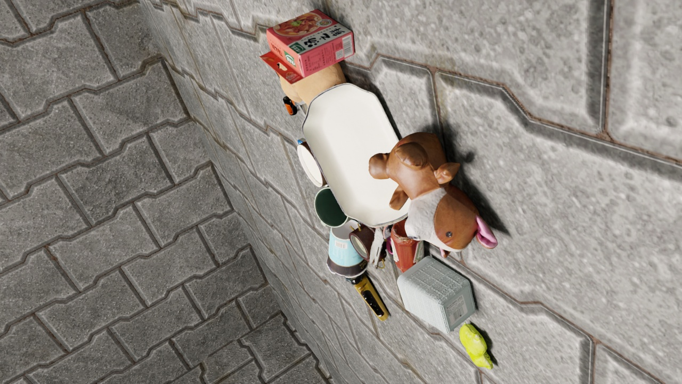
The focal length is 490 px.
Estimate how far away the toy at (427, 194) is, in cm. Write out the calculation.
Edges: (416, 132), (487, 248)
Physical span ≈ 20.1 cm
Apparent span = √((487 − 416)² + (248 − 132)²) = 136 px
Depth = focal length × physical span / apparent span = 490 × 20.1 / 136 = 72.4 cm
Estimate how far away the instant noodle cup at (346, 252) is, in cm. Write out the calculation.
Edges: (348, 220), (348, 278)
Physical span ≈ 14.6 cm
Apparent span = 278 − 220 = 58 px
Depth = focal length × physical span / apparent span = 490 × 14.6 / 58 = 123.3 cm
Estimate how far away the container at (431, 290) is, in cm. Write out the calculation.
Edges: (402, 273), (470, 316)
Physical span ≈ 14.8 cm
Apparent span = √((470 − 402)² + (316 − 273)²) = 80 px
Depth = focal length × physical span / apparent span = 490 × 14.8 / 80 = 90.7 cm
